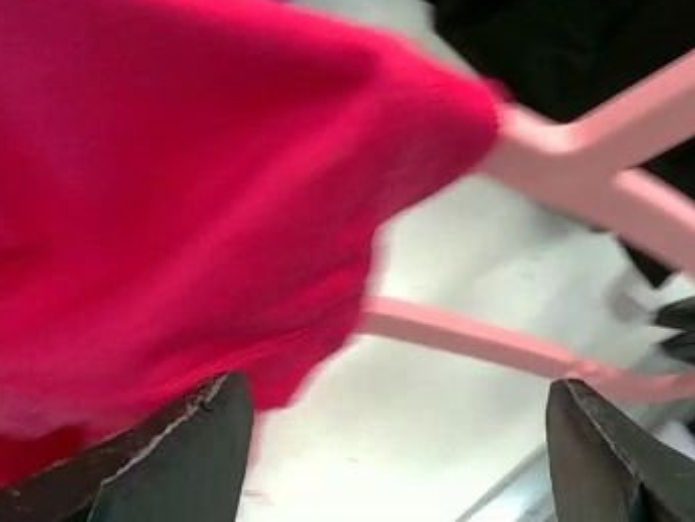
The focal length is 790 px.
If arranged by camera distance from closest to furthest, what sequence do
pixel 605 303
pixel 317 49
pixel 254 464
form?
pixel 317 49 → pixel 254 464 → pixel 605 303

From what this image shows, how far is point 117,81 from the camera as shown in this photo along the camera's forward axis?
13.7 cm

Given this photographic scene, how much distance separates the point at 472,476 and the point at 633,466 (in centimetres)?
42.3

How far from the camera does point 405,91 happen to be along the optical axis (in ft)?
0.433

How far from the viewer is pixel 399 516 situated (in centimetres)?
47.4

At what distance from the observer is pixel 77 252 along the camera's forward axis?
0.548ft

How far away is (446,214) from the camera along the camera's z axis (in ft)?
1.841

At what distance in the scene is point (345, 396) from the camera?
1.616 feet

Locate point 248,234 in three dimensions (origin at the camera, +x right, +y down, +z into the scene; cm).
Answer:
(-1.8, -0.5, 14.9)

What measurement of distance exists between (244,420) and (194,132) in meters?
0.052

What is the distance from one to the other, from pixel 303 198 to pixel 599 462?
0.232ft

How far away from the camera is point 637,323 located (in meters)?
0.577

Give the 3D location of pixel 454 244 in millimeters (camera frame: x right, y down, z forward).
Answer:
(76, -11, 554)

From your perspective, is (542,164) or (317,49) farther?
(542,164)

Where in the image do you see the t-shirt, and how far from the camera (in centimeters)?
[59, 214], 16.2 centimeters

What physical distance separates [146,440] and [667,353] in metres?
0.219

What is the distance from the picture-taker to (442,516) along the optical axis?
48.2 cm
